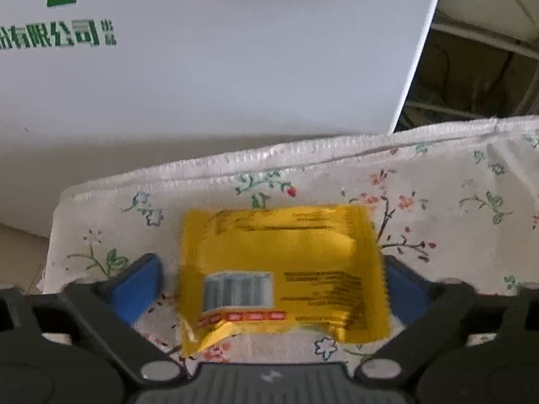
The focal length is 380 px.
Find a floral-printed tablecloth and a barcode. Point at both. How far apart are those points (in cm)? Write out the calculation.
Floral-printed tablecloth: pixel (527, 216), depth ≈ 17.4 cm
Barcode: pixel (238, 292), depth ≈ 13.0 cm
Offset across the image ≈ 15.7 cm
Depth offset = 17.4 - 13.0 = 4.4 cm
Distance = √(offset across the image² + depth offset²) = √(15.7² + 4.4²) = 16.3 cm
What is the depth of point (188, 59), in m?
0.181
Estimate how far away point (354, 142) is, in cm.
20.2
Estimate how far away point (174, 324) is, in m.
0.135
